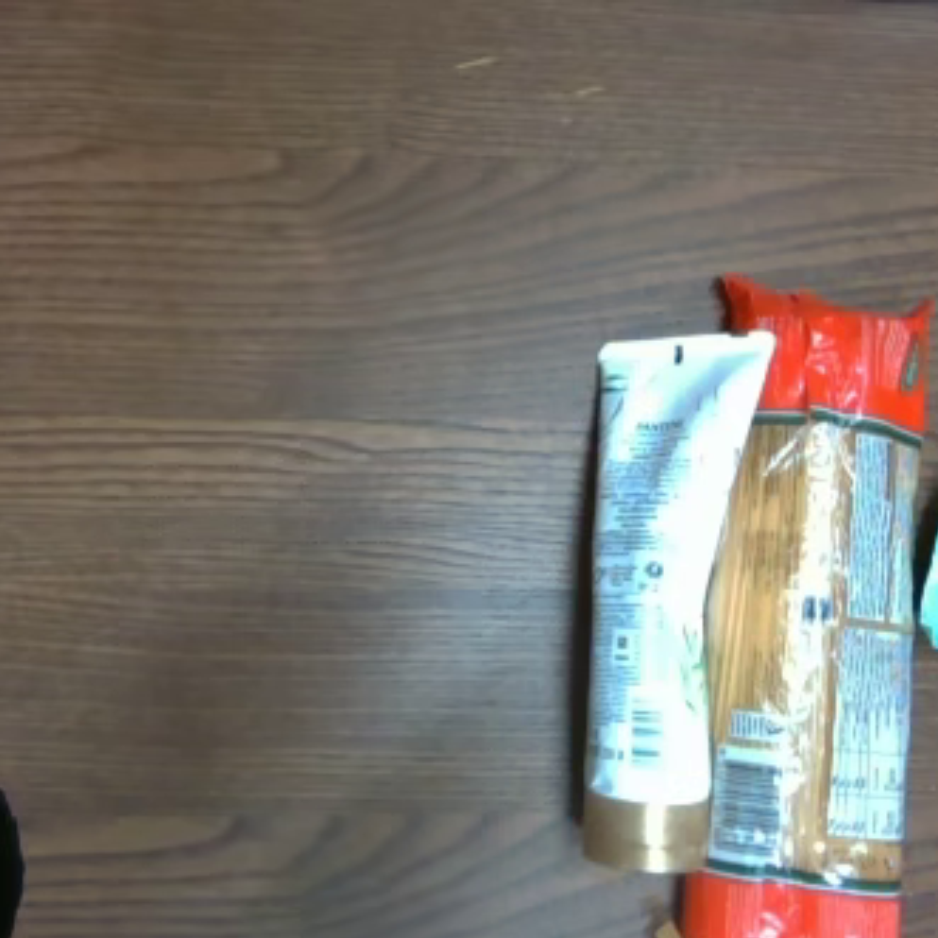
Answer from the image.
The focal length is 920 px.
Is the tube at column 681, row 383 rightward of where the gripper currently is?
yes
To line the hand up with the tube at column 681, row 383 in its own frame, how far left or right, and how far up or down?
right: 78 millimeters, down: 45 millimeters
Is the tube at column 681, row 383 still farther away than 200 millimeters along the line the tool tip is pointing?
yes
